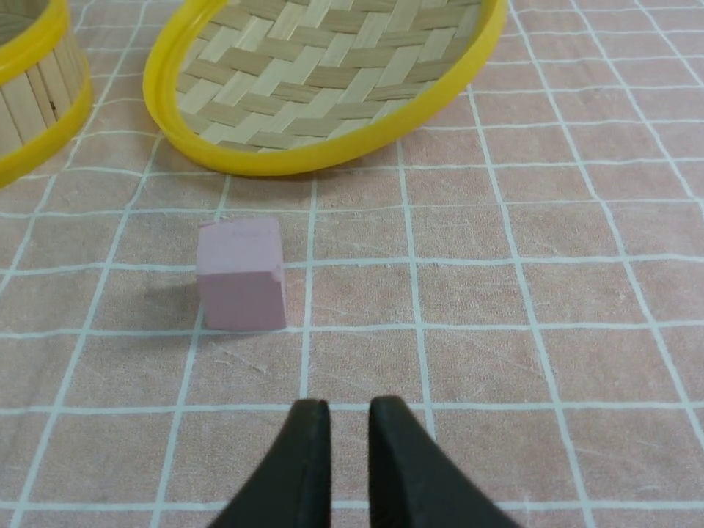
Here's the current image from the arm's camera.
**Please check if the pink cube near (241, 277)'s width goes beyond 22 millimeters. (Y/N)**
Y

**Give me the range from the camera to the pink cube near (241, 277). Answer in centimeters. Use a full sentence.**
The camera is separated from the pink cube near (241, 277) by 26.3 centimeters.

